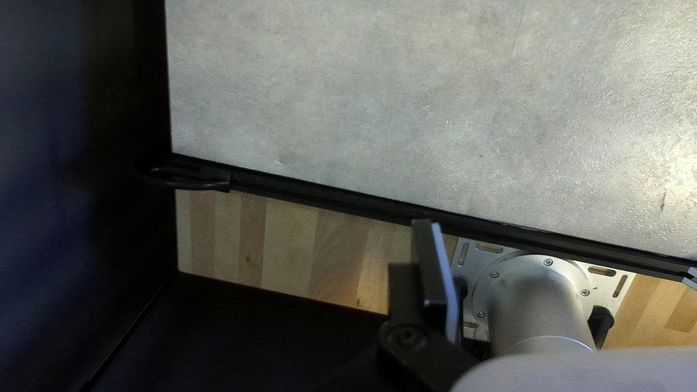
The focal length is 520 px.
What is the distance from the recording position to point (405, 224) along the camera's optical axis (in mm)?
525

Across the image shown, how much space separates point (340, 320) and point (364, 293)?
0.372 meters

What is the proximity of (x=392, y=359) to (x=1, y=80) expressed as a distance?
20.27 inches

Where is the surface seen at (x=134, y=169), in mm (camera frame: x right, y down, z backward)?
(-210, -26, -523)

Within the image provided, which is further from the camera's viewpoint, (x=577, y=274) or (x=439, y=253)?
(x=577, y=274)

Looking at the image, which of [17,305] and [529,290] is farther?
[17,305]

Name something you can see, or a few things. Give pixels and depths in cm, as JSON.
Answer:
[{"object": "black rail", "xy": [347, 198], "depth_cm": 52.2}, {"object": "wooden strip", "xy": [288, 246], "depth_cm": 58.0}]

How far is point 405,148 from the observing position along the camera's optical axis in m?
0.494

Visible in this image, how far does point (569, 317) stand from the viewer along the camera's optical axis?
44.8 centimetres

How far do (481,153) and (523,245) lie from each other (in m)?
0.106

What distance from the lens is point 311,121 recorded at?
1.636ft

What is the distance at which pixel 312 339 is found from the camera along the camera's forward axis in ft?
2.959

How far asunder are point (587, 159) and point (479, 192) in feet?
0.338

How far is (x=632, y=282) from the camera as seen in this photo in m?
0.522

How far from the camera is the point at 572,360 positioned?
0.253 ft

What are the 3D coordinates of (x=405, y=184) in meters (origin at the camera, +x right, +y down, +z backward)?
(0.057, -0.011, -0.511)

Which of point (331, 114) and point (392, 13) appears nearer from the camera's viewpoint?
point (392, 13)

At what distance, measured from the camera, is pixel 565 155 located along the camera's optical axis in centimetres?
47.0
